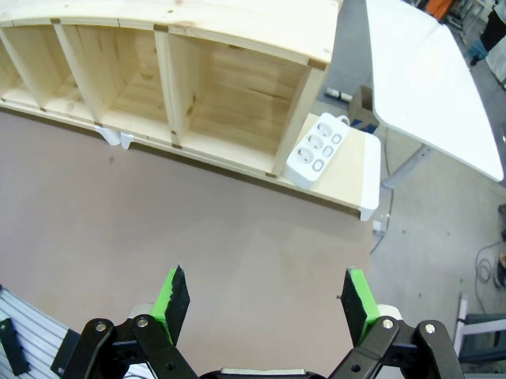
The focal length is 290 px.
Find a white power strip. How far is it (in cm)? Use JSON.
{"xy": [310, 158], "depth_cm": 54.3}
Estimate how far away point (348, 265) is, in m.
0.555
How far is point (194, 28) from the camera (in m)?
0.288
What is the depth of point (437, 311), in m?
1.461
